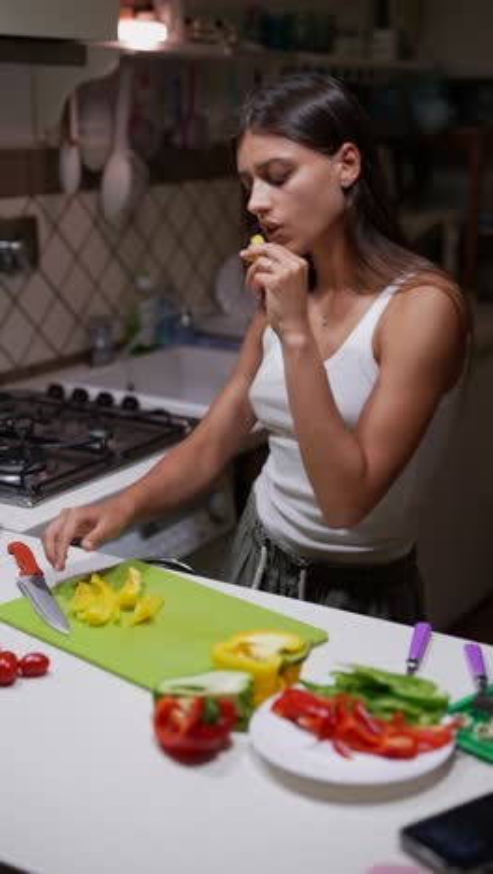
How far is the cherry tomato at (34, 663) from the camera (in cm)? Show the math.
Edge pixels: (18, 665), (50, 665)
Real span ~ 3.4 cm
Apparent span = 50 - 18 = 32 px
Focal length ~ 1120 px
Depth = focal length * real span / apparent span = 1120 * 3.4 / 32 = 119.0 cm
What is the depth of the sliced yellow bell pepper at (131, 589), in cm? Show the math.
Edge pixels: (139, 570), (122, 610)
Real span ~ 5.3 cm
Apparent span = sqrt((139 - 122)**2 + (610 - 570)**2) = 43 px
Depth = focal length * real span / apparent span = 1120 * 5.3 / 43 = 138.0 cm
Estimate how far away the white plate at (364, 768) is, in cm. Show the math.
Edge pixels: (249, 724), (438, 769)
Real span ~ 17.5 cm
Apparent span = sqrt((438 - 249)**2 + (769 - 724)**2) = 194 px
Depth = focal length * real span / apparent span = 1120 * 17.5 / 194 = 101.0 cm
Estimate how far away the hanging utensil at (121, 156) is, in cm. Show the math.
Edge pixels: (129, 64), (104, 217)
Real span ~ 37.8 cm
Apparent span = sqrt((129 - 104)**2 + (217 - 64)**2) = 155 px
Depth = focal length * real span / apparent span = 1120 * 37.8 / 155 = 273.1 cm
